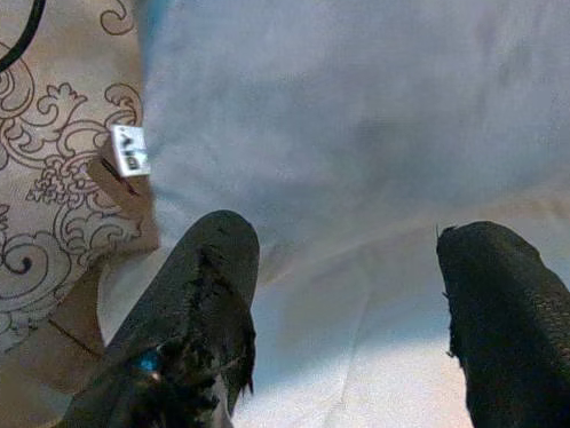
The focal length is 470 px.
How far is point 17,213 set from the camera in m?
0.332

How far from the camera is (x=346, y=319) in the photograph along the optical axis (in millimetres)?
336

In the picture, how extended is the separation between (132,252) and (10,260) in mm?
81

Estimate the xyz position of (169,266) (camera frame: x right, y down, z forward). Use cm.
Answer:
(-1.9, 0.9, 8.0)

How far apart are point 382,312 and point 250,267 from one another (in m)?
0.264

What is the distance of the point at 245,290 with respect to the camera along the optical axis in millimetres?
84

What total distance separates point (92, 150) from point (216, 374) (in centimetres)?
28.6

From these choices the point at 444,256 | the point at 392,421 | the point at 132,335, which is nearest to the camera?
the point at 132,335

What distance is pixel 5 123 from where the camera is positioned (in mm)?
311

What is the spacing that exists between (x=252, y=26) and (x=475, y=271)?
0.434 feet

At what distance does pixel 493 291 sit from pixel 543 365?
1.6cm

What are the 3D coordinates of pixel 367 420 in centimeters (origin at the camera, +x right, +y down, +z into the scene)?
(5.1, 12.5, 28.6)

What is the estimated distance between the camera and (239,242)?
0.092 m

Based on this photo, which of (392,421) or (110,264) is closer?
(392,421)

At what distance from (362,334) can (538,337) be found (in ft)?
0.897

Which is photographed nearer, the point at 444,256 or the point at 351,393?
the point at 444,256

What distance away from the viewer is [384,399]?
0.293 metres

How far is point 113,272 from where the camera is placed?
0.366 m

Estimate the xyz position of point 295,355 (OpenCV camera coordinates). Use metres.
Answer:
(0.008, 0.096, 0.322)

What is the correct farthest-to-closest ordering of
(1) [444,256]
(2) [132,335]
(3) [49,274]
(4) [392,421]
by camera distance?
(3) [49,274] > (4) [392,421] > (1) [444,256] > (2) [132,335]

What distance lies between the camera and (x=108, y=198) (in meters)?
0.335

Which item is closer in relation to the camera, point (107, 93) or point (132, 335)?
point (132, 335)

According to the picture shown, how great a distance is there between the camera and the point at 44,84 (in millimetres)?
306
